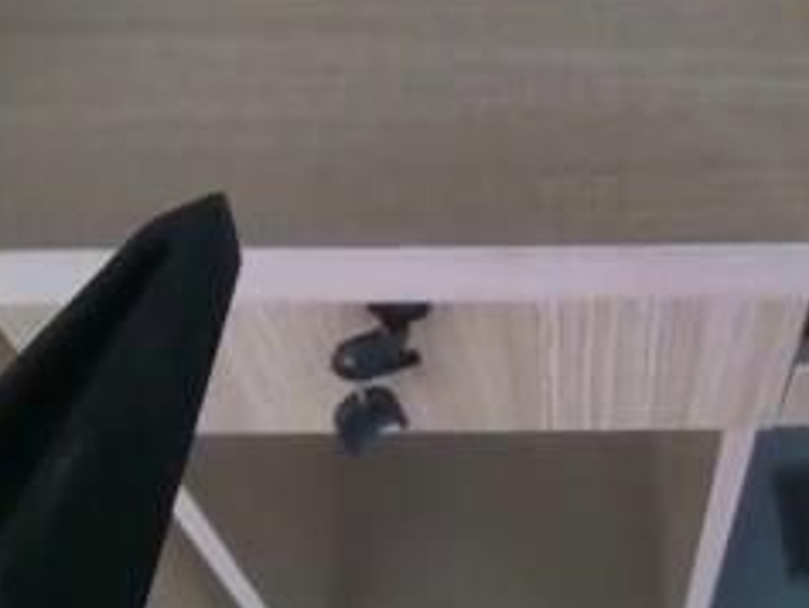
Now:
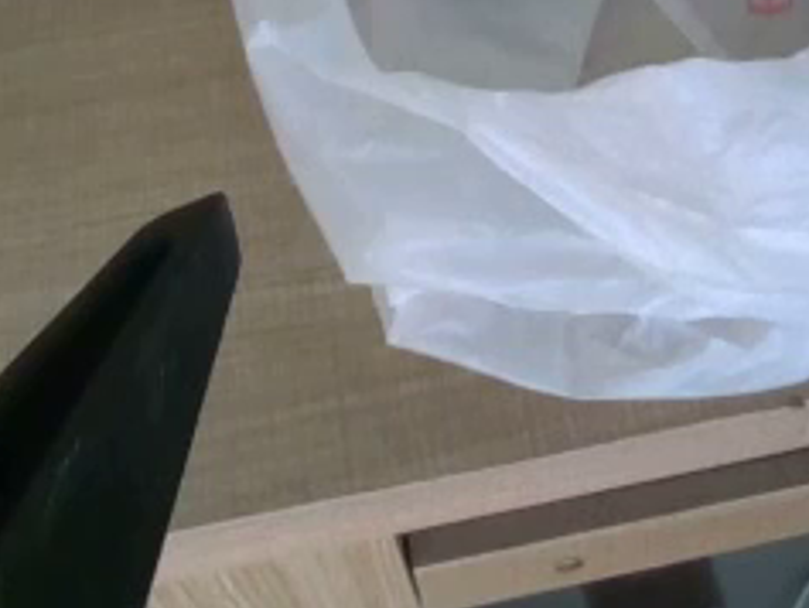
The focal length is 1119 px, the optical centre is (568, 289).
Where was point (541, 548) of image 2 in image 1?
out of view
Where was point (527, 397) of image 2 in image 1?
out of view
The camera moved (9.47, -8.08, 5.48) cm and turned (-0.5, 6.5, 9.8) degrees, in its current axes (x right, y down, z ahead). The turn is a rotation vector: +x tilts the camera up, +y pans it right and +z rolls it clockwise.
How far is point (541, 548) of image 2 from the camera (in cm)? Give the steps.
Same point in image 1: out of view, so can't triangulate
Depth by eye ≈ 39.1 cm
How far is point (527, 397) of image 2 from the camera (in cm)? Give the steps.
Same point in image 1: out of view, so can't triangulate
Depth by eye ≈ 30.7 cm
